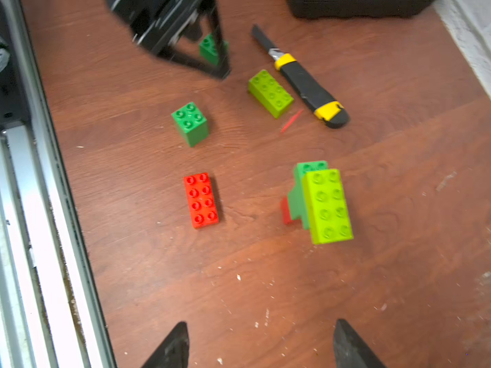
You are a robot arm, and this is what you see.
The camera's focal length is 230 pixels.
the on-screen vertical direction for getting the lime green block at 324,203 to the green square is up
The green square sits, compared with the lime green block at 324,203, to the left in the photo.
